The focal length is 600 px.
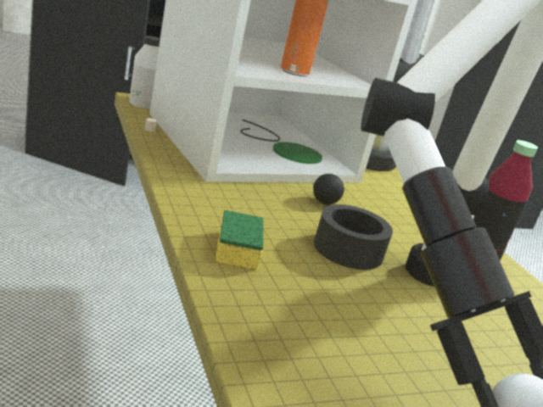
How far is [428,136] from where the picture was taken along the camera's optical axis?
55.7 cm

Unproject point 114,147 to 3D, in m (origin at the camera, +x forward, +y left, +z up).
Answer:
(2.240, 0.586, 0.210)

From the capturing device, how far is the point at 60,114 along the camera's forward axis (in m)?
2.252

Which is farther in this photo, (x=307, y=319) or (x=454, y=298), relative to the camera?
(x=307, y=319)

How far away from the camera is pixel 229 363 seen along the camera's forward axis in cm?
59.4

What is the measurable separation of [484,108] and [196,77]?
48.6 centimetres

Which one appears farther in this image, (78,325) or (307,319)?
(78,325)

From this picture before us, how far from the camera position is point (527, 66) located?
67.7 centimetres

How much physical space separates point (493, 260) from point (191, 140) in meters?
0.632

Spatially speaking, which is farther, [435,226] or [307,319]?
[307,319]

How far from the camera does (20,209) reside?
197.5 centimetres

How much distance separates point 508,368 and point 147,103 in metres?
0.864

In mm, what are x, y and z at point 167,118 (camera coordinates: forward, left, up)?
(1131, 196, 160)

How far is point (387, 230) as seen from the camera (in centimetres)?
84.8

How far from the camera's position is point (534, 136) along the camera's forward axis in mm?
2666

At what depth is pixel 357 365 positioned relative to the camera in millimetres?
636

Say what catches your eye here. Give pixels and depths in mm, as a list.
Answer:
- ball [328,188]: 972 mm
- bottle [507,196]: 873 mm

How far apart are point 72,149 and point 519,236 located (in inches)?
77.61
